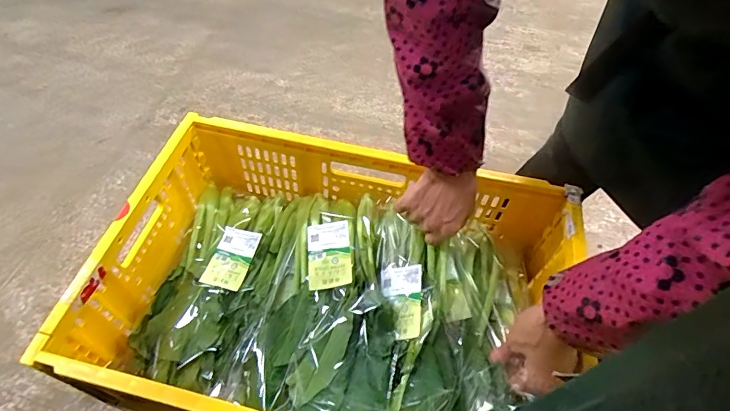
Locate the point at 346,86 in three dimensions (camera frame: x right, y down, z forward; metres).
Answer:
(-0.062, -0.393, 1.406)

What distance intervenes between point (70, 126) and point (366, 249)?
1147 millimetres

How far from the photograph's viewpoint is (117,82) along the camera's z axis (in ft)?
4.57

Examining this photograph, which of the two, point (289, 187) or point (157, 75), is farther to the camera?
point (157, 75)

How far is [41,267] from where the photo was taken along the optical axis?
98.0 cm

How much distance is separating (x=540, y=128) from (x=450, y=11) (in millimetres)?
1166

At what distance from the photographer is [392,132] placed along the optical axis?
1271mm

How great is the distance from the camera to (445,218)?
1.806ft

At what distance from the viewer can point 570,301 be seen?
40.3cm

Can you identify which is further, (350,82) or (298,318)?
(350,82)

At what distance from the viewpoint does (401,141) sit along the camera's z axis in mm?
1246

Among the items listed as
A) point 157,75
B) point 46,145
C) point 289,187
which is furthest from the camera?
point 157,75

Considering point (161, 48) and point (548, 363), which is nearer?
point (548, 363)

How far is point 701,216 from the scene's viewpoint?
0.32 meters

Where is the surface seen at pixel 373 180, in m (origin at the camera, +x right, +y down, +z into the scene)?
(0.013, -0.041, 0.684)

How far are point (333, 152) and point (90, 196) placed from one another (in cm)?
81.9

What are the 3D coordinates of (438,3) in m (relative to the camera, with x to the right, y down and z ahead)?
(0.063, -0.177, 0.376)

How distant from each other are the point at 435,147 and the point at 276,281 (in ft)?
1.02

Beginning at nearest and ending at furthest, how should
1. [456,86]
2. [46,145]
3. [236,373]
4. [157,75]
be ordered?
[456,86] → [236,373] → [46,145] → [157,75]

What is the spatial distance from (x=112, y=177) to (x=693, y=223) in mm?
1238

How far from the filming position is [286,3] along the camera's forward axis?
70.77 inches

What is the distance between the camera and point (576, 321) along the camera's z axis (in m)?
0.40

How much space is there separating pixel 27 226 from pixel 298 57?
959 millimetres
